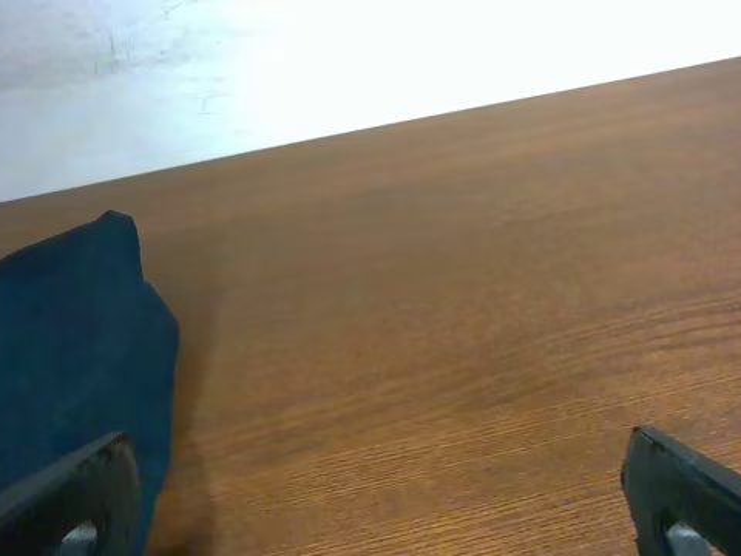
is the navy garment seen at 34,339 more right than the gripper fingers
no
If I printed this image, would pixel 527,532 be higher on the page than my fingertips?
no
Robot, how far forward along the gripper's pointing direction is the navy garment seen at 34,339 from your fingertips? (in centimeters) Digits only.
18
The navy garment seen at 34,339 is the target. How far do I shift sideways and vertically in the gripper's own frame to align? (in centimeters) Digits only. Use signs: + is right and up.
(-21, -9)
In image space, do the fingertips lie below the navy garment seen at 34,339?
yes
